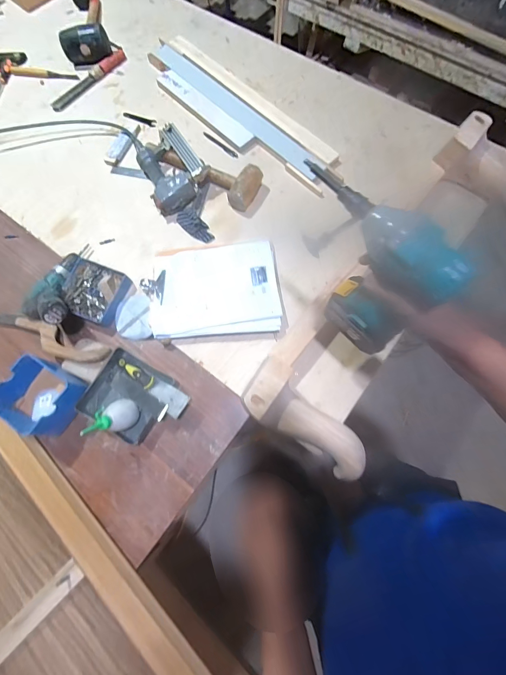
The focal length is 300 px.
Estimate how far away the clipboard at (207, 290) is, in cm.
72.7
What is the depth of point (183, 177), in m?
0.77
